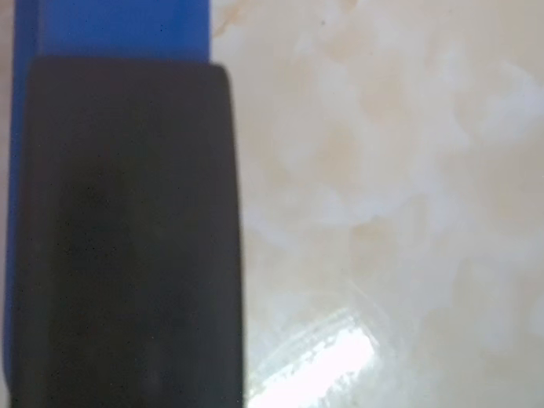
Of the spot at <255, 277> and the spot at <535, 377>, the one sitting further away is the spot at <535, 377>.
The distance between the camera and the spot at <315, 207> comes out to fourteen centimetres.
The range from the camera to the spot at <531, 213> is sixteen centimetres.
